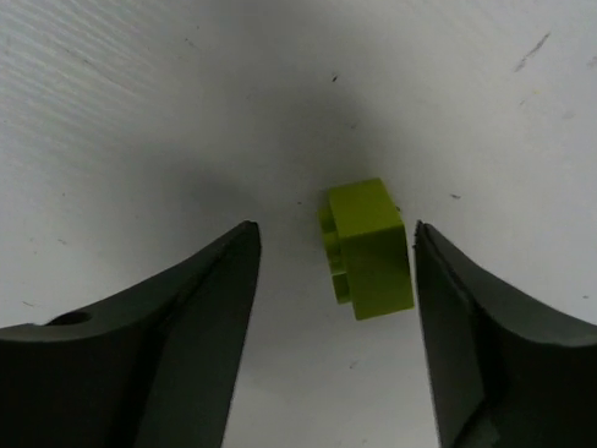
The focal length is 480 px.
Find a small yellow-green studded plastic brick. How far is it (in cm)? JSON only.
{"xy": [362, 227], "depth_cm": 13.9}
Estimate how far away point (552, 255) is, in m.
0.191
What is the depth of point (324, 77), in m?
0.145
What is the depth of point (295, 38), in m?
0.138
